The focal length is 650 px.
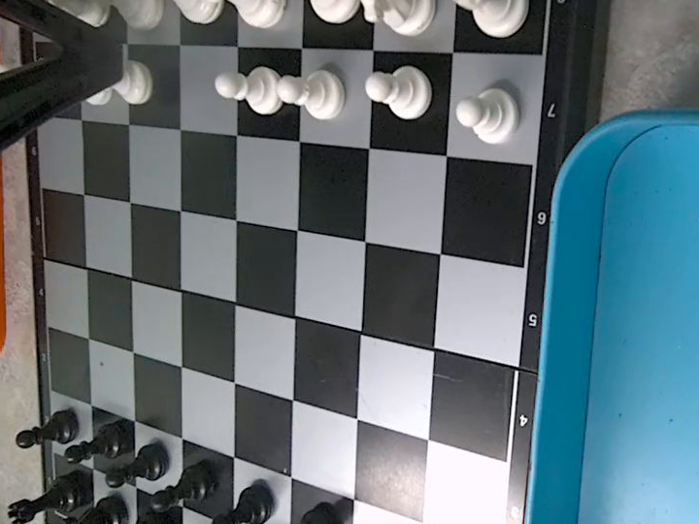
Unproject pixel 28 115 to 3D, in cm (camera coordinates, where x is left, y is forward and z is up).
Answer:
(10.4, 25.6, 4.6)

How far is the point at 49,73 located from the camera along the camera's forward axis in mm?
266

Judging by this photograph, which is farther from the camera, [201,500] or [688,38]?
[201,500]

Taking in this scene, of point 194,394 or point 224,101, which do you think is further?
point 194,394

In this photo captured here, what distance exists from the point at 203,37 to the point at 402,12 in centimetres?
10.2

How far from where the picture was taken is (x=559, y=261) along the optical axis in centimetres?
16.7

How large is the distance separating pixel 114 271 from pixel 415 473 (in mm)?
172

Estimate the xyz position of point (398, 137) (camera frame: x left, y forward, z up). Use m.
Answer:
(-0.020, 0.233, 0.041)

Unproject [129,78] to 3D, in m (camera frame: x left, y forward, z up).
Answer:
(0.086, 0.303, 0.071)

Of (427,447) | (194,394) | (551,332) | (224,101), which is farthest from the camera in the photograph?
(194,394)

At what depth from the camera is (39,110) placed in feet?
0.848

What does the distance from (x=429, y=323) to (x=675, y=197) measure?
93 millimetres

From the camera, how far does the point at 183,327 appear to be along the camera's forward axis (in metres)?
0.310

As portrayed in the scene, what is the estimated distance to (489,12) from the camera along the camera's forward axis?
0.196 m

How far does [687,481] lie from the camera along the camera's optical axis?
194 millimetres

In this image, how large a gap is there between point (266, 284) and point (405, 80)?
10.1cm

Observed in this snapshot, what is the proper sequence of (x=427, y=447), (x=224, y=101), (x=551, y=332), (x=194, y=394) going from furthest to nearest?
1. (x=194, y=394)
2. (x=224, y=101)
3. (x=427, y=447)
4. (x=551, y=332)

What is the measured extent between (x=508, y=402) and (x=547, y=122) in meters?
0.088

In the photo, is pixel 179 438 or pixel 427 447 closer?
pixel 427 447

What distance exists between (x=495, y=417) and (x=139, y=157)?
0.191m

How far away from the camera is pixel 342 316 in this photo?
25.7 cm

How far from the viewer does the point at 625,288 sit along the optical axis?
0.201m

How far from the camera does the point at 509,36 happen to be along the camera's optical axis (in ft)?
0.669
